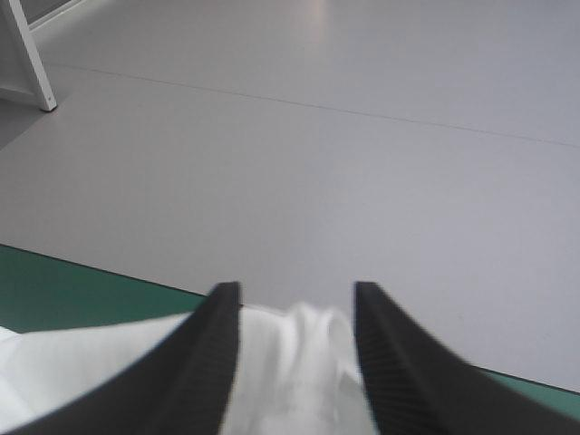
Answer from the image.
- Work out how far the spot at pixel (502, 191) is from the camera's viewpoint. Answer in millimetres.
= 506
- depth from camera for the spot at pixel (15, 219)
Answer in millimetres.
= 463
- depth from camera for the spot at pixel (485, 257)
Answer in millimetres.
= 438
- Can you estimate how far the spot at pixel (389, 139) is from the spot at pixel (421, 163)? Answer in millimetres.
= 59
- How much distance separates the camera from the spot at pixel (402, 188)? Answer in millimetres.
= 508
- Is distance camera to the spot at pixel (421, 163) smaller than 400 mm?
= No
